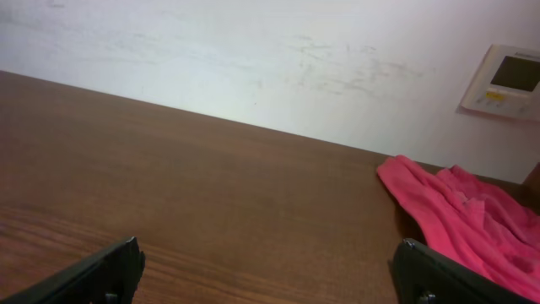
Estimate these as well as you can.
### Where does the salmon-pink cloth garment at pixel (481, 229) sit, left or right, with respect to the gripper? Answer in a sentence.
The salmon-pink cloth garment at pixel (481, 229) lies to the gripper's right.

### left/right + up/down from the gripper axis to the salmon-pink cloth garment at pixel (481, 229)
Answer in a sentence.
Aligning the claw with the salmon-pink cloth garment at pixel (481, 229) in the tool frame takes 29.1 centimetres right and 18.0 centimetres down.

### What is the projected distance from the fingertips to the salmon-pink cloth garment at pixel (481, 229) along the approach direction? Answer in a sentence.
The gripper's remaining advance to be level with the salmon-pink cloth garment at pixel (481, 229) is 22.4 centimetres.

